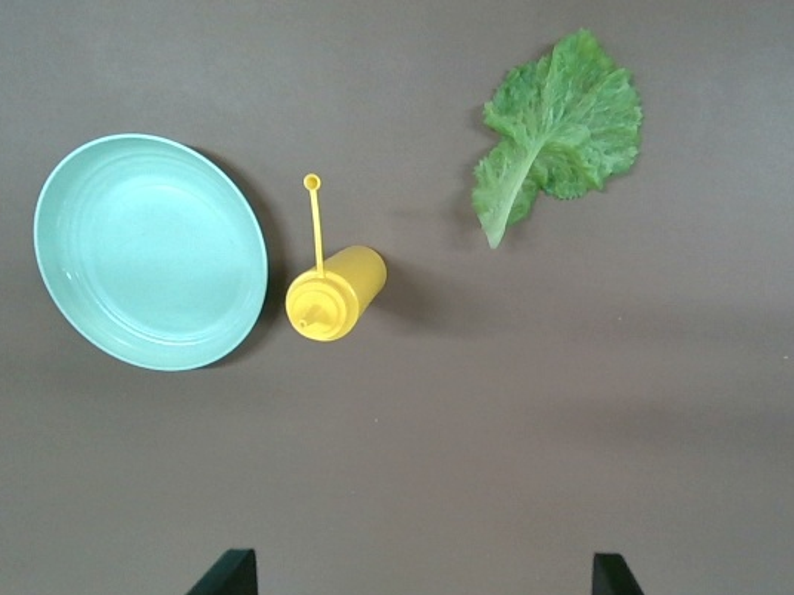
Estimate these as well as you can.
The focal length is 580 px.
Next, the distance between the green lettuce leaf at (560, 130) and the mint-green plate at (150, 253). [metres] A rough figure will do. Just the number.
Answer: 0.37
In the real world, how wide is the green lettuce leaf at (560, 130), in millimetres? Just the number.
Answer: 141
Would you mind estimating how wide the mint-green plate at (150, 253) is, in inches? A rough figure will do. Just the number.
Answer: 8
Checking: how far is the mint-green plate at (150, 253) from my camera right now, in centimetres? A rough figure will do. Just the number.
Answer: 50
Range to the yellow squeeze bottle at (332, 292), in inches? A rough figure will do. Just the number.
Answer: 14
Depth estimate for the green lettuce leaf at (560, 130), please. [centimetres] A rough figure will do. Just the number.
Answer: 44
